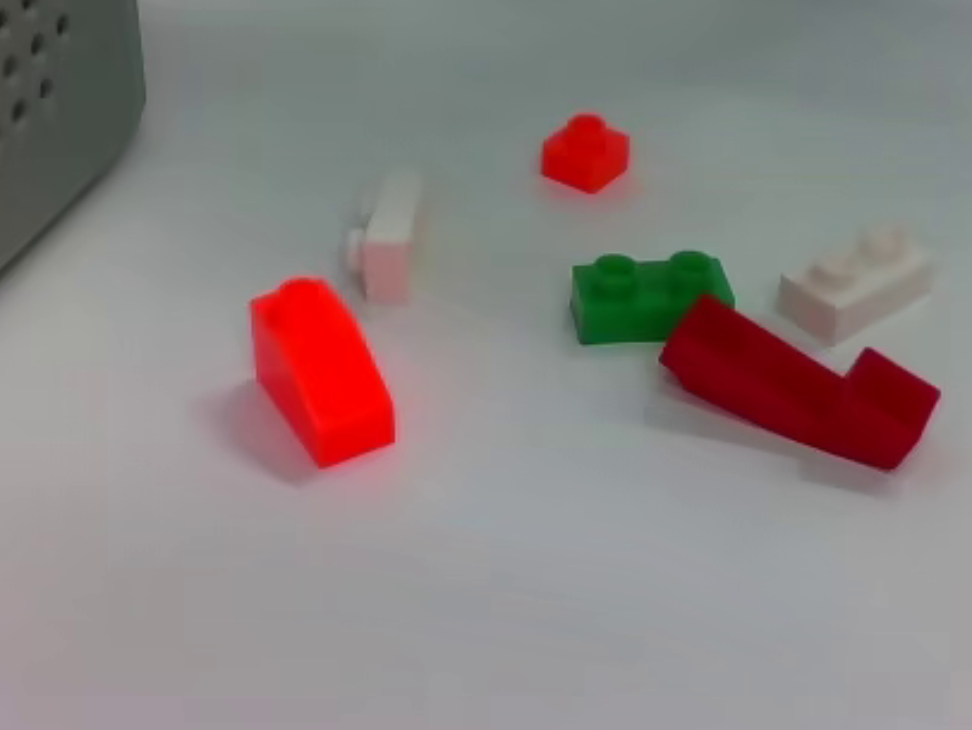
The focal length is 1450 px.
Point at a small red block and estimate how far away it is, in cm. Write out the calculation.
Location: (582, 156)
Edge pixels: (553, 137), (622, 171)
Size in the image = sqrt((622 - 553)^2 + (171 - 137)^2) = 77 px
Real size: about 1.9 cm
Distance from the camera = focal length * real size / size in the image = 1450 * 1.9 / 77 = 35.8 cm
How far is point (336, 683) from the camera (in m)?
0.229
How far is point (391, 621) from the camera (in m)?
0.240
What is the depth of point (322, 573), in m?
0.248
